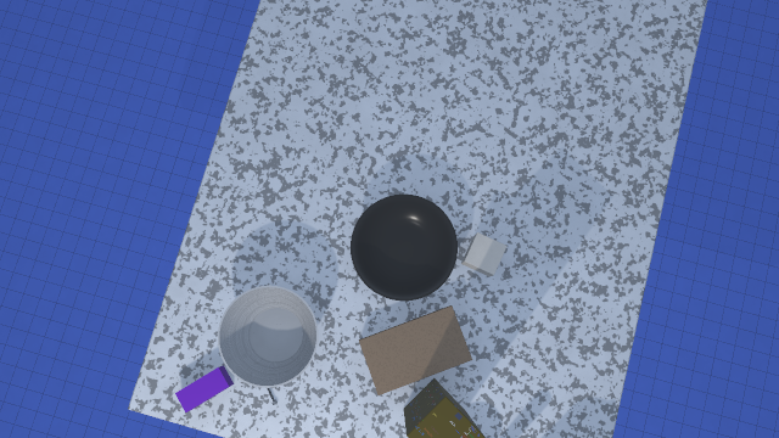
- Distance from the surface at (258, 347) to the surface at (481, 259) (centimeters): 32.8
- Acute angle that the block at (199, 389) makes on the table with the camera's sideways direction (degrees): 31
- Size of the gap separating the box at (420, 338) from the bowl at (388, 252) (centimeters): 2.5
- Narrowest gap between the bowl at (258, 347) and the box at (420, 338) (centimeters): 5.8
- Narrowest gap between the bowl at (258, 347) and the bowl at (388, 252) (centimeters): 7.8
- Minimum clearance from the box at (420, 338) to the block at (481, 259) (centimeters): 6.0
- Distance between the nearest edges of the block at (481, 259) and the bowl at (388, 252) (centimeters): 1.1
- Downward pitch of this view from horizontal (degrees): 82
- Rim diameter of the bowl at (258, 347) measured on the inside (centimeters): 12.5
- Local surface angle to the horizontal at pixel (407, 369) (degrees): 0
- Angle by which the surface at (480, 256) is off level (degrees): 0
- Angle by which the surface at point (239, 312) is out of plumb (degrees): 22
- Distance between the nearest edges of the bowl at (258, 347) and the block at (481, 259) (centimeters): 21.2
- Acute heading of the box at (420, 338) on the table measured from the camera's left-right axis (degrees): 20
